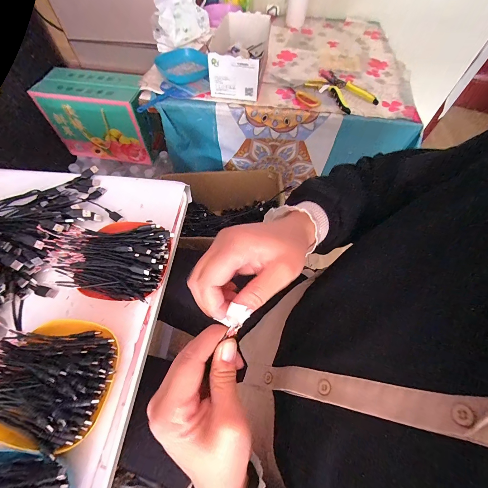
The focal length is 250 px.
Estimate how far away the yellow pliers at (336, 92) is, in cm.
65.1
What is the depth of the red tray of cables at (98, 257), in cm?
38.5
